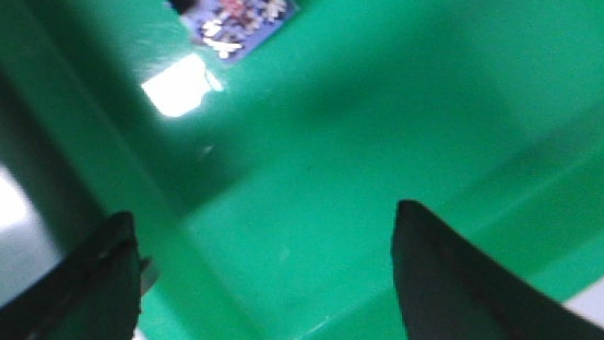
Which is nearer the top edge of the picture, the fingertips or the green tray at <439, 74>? the green tray at <439, 74>
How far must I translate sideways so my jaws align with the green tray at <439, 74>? 0.068 meters right
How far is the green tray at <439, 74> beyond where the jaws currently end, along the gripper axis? 0.107 meters
